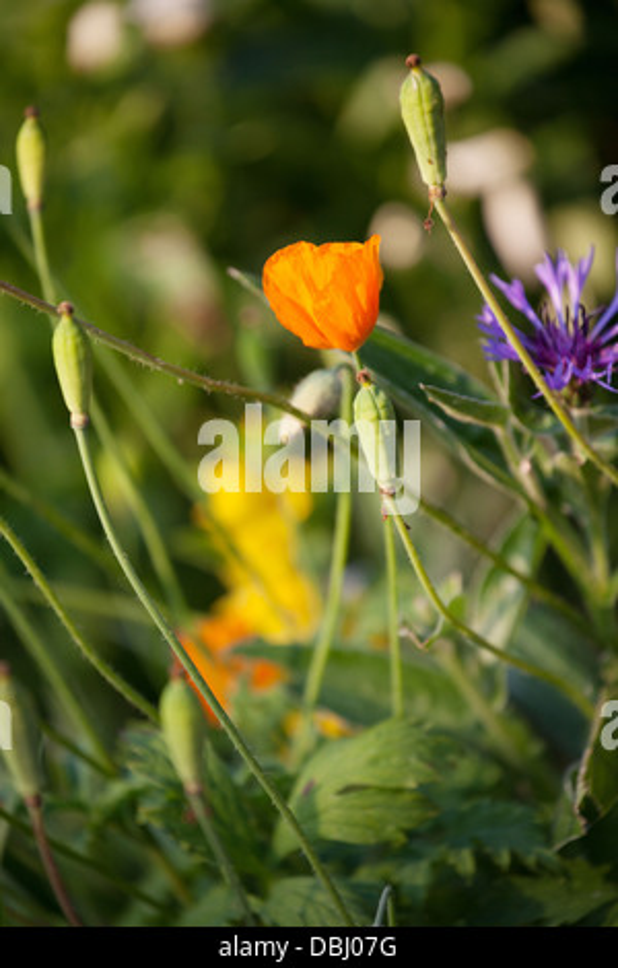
How far does the camera sit from the slender stem at (202, 682) (centimetres)?
Answer:
27.8
What's the depth to the orange poppy flower at (326, 291) (centimetres)?
Answer:
28.4
Please report the distance between the lens and the pointed seed pod at (425, 124). (Unit: centimetres)
Answer:
28.2
